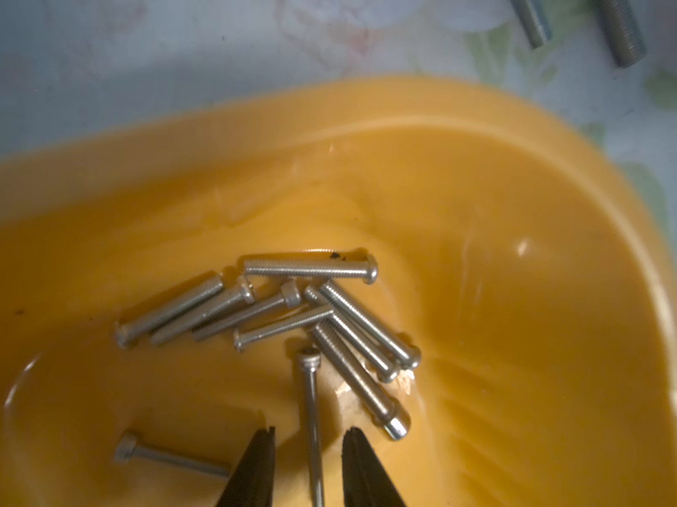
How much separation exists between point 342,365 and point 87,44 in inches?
4.65

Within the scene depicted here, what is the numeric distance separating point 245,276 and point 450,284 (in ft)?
0.212

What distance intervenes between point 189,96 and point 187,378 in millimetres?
82

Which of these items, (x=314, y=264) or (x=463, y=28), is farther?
(x=463, y=28)

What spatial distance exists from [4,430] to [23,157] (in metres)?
0.074

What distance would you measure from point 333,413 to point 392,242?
0.060 metres

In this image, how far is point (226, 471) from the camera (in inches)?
3.46

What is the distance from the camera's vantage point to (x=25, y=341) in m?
0.070

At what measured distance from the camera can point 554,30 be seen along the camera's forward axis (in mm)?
123

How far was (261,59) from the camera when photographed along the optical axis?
0.297 ft

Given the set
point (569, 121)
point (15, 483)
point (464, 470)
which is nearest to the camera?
point (15, 483)

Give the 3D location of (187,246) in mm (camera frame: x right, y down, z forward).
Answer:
(-46, -2, 82)

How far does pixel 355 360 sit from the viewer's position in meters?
0.099

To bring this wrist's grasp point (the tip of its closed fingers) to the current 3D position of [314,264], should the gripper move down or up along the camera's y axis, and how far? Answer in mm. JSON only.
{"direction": "up", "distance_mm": 53}

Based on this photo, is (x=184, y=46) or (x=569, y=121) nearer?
(x=184, y=46)

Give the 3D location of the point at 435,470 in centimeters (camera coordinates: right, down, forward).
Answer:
(3.7, 7.9, 11.1)

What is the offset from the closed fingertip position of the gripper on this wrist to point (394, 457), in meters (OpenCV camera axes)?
(0.031, 0.016, 0.015)

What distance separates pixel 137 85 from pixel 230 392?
0.093m

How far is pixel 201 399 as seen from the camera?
0.281 ft

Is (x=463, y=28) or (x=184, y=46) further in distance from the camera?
(x=463, y=28)

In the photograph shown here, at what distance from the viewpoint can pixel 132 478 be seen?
80 millimetres

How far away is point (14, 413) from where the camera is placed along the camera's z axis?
0.229ft

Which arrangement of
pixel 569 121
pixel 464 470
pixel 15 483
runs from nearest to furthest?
pixel 15 483
pixel 464 470
pixel 569 121

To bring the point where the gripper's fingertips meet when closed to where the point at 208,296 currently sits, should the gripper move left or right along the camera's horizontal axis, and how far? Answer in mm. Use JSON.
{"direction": "left", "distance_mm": 30}

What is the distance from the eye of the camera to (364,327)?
9.8cm

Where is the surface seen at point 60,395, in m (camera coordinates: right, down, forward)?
(-0.082, 0.039, 0.073)

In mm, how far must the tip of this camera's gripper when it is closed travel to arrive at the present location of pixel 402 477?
45
